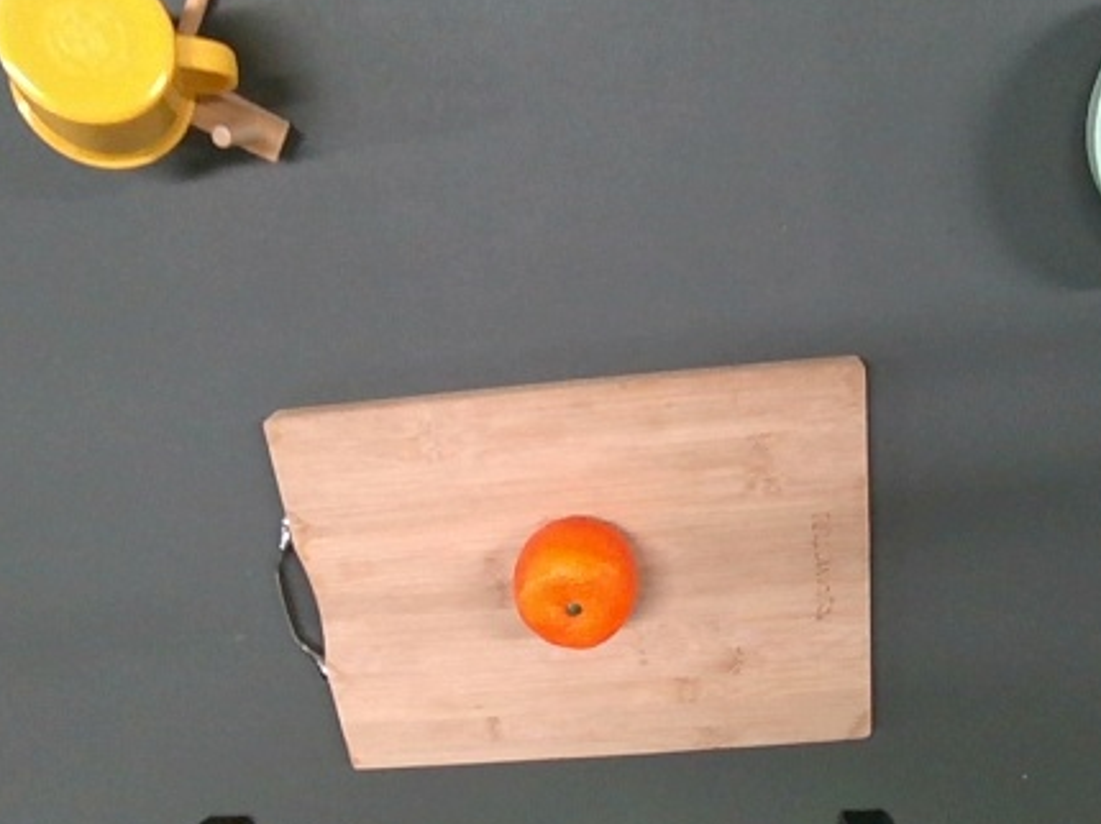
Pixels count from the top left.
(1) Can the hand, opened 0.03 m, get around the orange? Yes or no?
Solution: no
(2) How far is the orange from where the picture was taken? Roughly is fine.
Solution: about 0.52 m
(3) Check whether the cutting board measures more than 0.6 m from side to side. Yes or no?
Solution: no
